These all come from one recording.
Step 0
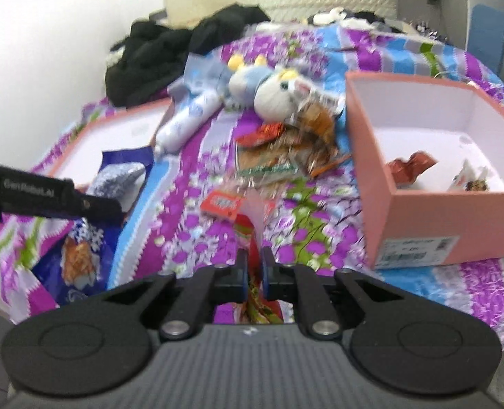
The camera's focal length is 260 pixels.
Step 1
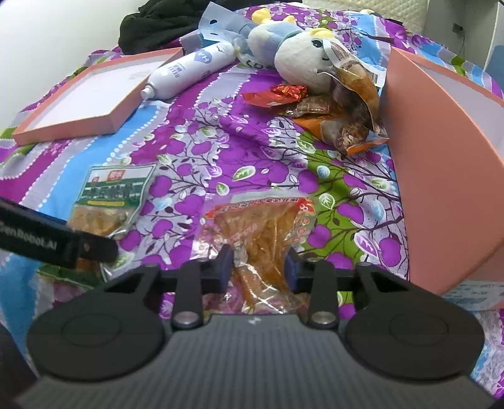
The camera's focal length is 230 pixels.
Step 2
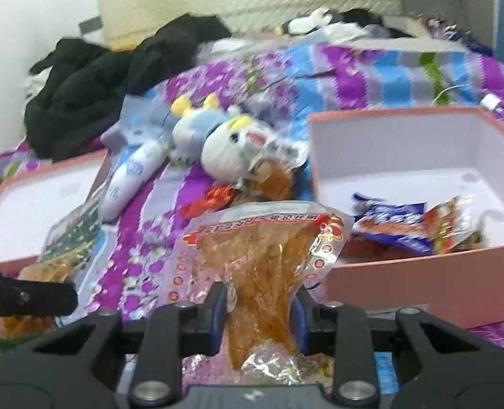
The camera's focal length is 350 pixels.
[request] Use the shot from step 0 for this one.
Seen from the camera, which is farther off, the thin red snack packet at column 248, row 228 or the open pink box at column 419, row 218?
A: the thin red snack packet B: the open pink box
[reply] B: the open pink box
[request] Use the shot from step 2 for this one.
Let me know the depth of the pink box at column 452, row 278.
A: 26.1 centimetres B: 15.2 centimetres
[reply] A: 26.1 centimetres
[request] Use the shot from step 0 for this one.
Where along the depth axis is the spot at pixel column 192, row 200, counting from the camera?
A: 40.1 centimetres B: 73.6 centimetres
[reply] A: 40.1 centimetres
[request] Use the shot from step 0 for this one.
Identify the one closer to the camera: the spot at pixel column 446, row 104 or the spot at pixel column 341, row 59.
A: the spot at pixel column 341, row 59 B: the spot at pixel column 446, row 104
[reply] B: the spot at pixel column 446, row 104
